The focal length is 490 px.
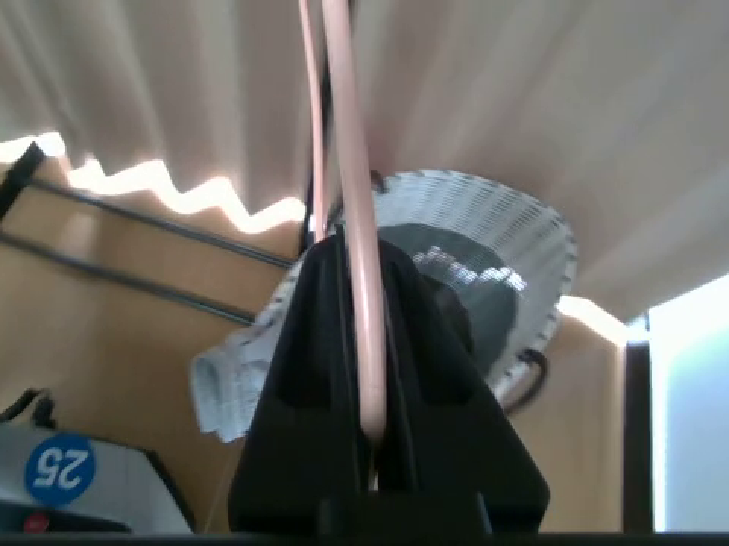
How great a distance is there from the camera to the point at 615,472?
115.1 cm

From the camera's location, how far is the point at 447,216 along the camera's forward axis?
0.863 meters

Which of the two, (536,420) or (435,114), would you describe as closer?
(435,114)

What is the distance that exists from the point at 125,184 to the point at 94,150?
97 mm

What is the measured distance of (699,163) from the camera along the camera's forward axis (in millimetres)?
803

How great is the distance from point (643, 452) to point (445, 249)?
0.657m

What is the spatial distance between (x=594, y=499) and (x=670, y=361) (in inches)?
13.57

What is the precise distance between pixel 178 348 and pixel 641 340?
1.043 metres

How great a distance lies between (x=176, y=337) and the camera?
40.28 inches

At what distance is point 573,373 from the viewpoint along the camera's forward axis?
1214mm

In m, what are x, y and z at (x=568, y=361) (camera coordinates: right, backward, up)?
(0.484, -1.225, -0.213)

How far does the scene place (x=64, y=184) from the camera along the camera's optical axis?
1094 millimetres

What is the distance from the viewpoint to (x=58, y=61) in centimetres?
86.4

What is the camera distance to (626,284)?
112.2 cm

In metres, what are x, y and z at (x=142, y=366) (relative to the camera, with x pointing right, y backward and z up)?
(-0.463, -0.989, -0.195)

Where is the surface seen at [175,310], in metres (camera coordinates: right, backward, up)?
(-0.411, -1.042, -0.082)

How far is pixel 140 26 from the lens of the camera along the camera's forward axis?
0.779 m

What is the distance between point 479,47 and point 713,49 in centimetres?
29.2

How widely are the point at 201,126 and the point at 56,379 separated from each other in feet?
1.947

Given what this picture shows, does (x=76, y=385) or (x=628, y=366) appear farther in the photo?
(x=628, y=366)

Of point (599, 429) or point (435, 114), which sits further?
point (599, 429)
